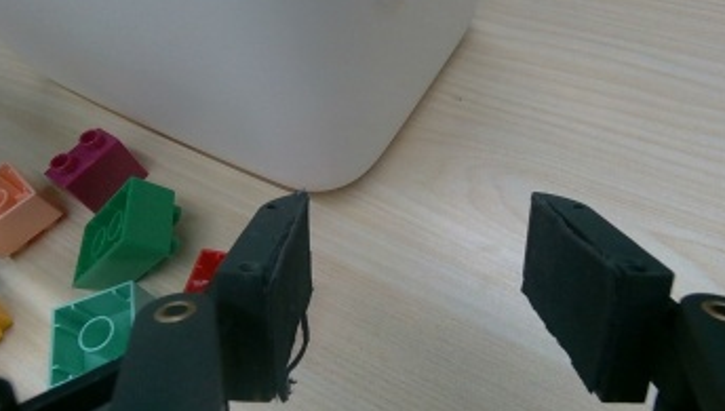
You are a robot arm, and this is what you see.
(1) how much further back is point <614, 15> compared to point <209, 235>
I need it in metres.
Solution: approx. 0.048 metres
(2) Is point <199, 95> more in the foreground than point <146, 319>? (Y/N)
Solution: N
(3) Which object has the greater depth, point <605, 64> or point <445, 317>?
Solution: point <605, 64>
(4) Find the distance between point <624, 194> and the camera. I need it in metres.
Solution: approx. 0.201 metres
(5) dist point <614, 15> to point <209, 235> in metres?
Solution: approx. 0.260 metres
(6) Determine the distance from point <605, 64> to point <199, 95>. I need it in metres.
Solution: approx. 0.211 metres
